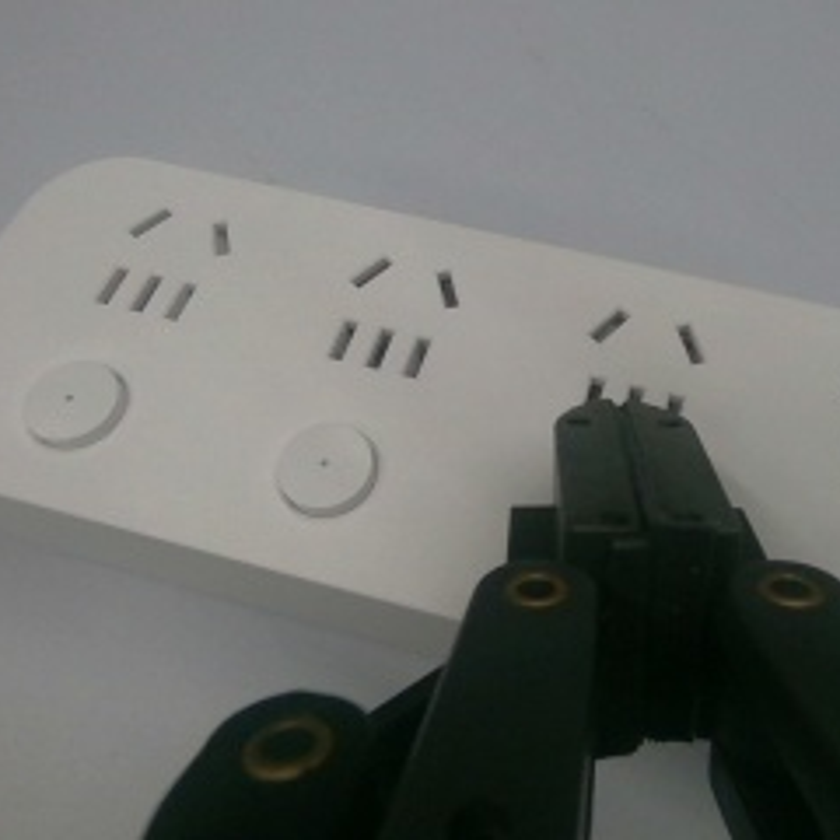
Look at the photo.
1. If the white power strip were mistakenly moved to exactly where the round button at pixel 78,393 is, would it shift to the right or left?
left
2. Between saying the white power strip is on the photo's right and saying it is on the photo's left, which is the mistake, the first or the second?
the first
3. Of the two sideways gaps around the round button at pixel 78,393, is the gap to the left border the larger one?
no
